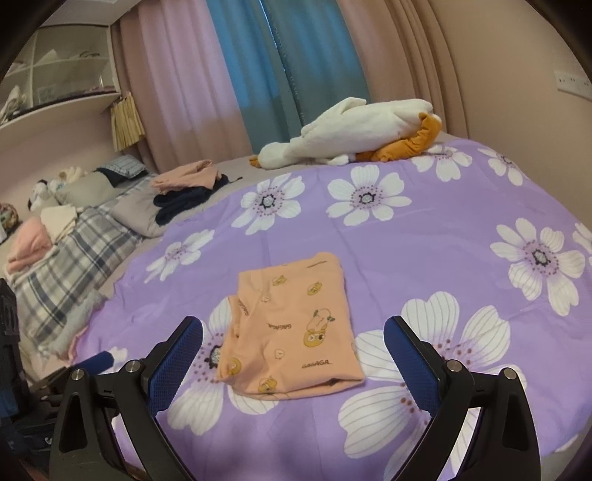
the sheet at pixel (x=444, y=221) camera depth: 16.3 inches
the surface at (x=339, y=362)-the surface at (x=259, y=339) closer to camera: the surface at (x=339, y=362)
Euclidean the surface at (x=339, y=362)–the sheet at pixel (x=444, y=221): 15.1 inches
farther of the surface at (x=349, y=81) and the surface at (x=283, y=212): the surface at (x=349, y=81)
the surface at (x=236, y=225) distance to camera: 26.4 inches
